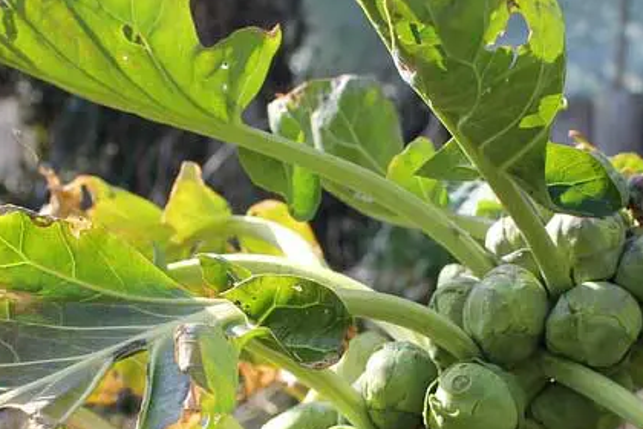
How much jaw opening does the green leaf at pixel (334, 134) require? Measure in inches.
~3.1 inches
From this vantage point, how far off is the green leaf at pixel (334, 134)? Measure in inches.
~36.1 inches
